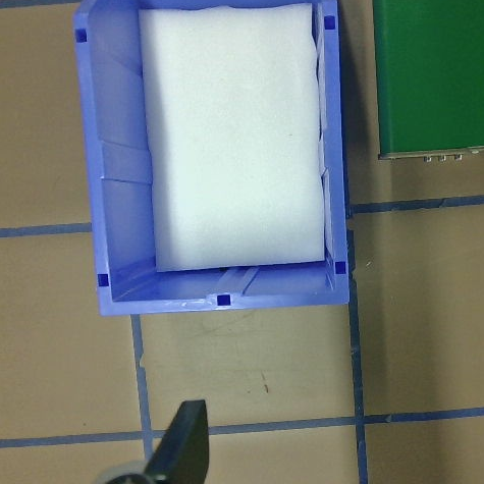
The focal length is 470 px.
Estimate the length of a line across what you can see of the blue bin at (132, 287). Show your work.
Real size ≈ 20.2 cm
Edges: (86, 155), (342, 145)
Size in pixels = √((342 - 86)² + (155 - 145)²) = 256 px
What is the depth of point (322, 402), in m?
0.536
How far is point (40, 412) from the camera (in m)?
0.538
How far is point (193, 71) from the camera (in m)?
0.467
